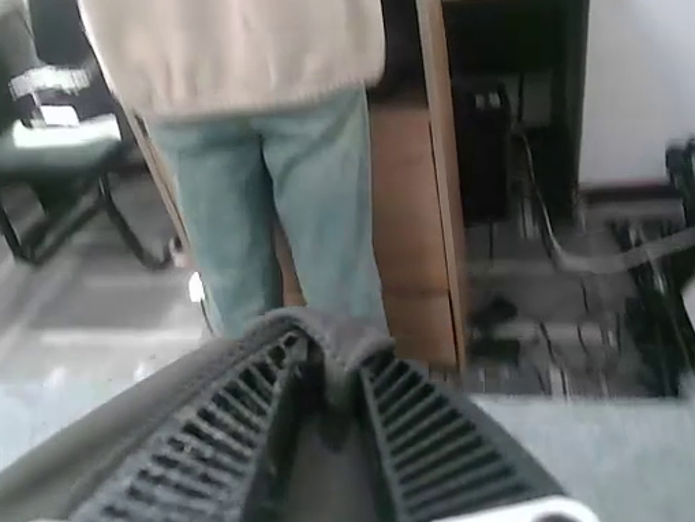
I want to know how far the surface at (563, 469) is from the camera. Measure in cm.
34.5
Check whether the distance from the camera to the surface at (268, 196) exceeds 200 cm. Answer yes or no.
no
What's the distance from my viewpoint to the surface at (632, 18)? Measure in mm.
1377
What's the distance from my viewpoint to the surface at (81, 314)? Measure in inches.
66.3
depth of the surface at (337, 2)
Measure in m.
0.747
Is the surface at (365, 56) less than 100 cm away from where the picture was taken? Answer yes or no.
yes
